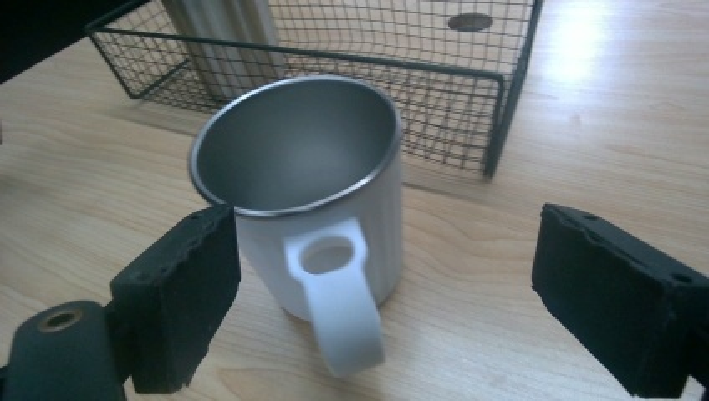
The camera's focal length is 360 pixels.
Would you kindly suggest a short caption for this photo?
White mug between gripper fingers
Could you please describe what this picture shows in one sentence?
A white mug with a metallic rim and interior sits between two dark gripper fingers on a light tan surface, with a dark wire basket holding a metallic container behind it.
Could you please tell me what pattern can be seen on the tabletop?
Wood grain
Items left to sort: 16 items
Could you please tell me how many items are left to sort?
16 items
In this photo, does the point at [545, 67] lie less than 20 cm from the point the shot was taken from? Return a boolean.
false
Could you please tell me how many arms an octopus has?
Eight
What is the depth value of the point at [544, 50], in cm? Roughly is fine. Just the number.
35
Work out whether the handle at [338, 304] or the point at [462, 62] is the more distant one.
point at [462, 62]
